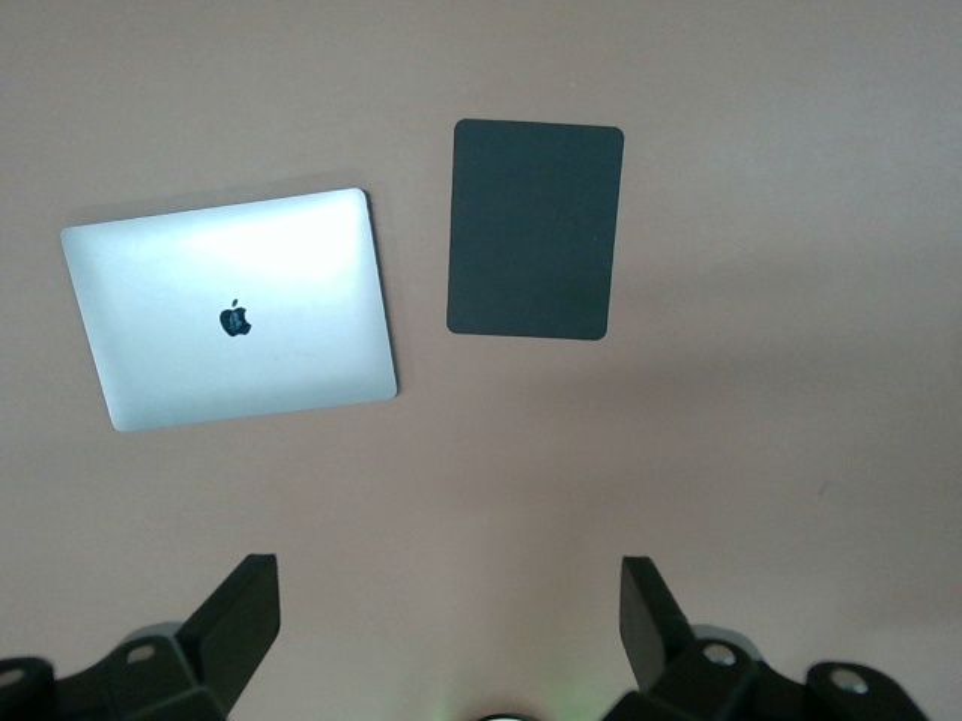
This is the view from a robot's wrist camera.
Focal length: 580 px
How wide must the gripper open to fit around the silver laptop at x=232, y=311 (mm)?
212 mm.

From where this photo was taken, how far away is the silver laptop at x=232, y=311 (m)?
0.586 m.

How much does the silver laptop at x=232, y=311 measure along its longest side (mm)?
304 mm.

